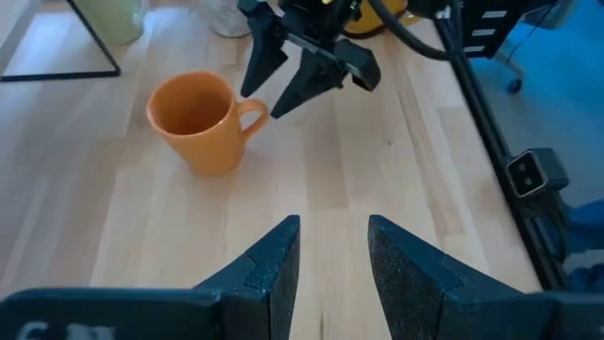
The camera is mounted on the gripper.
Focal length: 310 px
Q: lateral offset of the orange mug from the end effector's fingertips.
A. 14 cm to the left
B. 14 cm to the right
A. 14 cm to the left

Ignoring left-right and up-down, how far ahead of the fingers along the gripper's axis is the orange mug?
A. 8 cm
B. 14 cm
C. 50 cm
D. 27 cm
D. 27 cm

